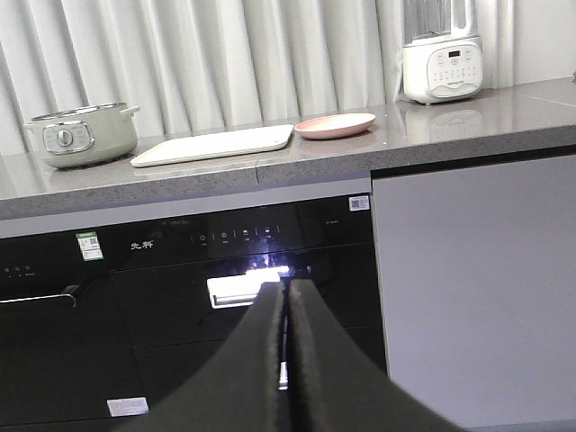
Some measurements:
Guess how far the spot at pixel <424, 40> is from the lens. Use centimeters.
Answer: 124.0 cm
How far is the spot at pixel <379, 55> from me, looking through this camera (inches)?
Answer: 55.8 in
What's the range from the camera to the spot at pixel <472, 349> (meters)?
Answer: 1.021 m
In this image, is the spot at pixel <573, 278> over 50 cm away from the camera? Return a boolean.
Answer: True
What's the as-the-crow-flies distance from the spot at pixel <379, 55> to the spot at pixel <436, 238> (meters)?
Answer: 0.728 m
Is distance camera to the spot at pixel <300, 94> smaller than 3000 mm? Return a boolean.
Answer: True
